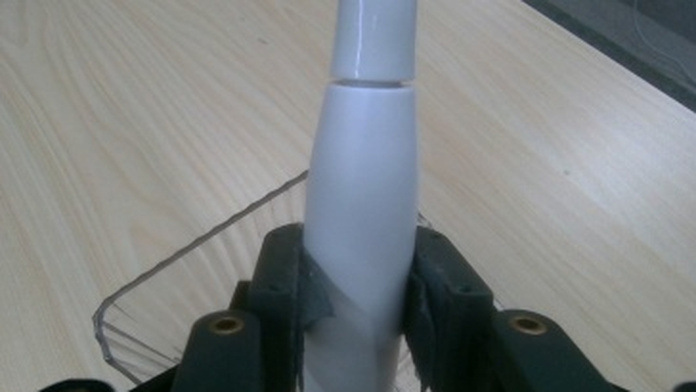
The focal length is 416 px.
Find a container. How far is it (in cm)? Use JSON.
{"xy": [156, 278], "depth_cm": 22.8}
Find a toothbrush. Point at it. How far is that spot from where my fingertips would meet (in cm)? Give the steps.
Where the fingertips would meet: pixel (345, 261), depth ≈ 11.2 cm
Toothbrush: pixel (362, 221), depth ≈ 8.1 cm
Ahead = object depth − fingertip depth = 8.1 − 11.2 = -3.1 cm
Right of the fingertips ≈ 0.1 cm
Down from the fingertips ≈ -1.0 cm
Total distance = √(ahead² + right² + down²) = √((-3.1)² + 0.1² + (-1.0)²) = 3.3 cm
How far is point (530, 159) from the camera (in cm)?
26.9
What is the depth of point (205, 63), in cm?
30.8
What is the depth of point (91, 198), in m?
0.252
